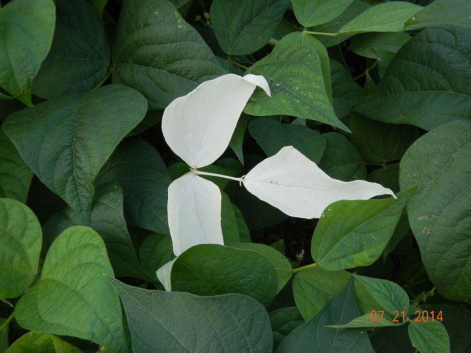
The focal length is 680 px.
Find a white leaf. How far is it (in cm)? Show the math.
Position in the image: (303, 185)
Endpoints: (245, 177), (394, 197)
Size in the image = sqrt((394 - 245)^2 + (197 - 177)^2) = 150 px
Physical size ≈ 9.8 cm
Distance from the camera = focal length * physical size / size in the image = 680 * 9.8 / 150 = 44.4 cm
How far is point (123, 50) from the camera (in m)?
0.490
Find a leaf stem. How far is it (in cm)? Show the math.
Position in the image: (218, 175)
Endpoints: (191, 170), (244, 180)
Size in the image = sqrt((244 - 191)^2 + (180 - 170)^2) = 54 px
Physical size ≈ 3.6 cm
Distance from the camera = focal length * physical size / size in the image = 680 * 3.6 / 54 = 45.3 cm
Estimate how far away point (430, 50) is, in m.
0.515
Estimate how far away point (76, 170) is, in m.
0.435
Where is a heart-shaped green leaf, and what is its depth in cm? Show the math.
Position in the image: (75, 138)
Endpoints: (33, 170), (135, 91)
Size in the image = sqrt((135 - 33)^2 + (170 - 91)^2) = 129 px
Physical size ≈ 8.5 cm
Distance from the camera = focal length * physical size / size in the image = 680 * 8.5 / 129 = 44.8 cm
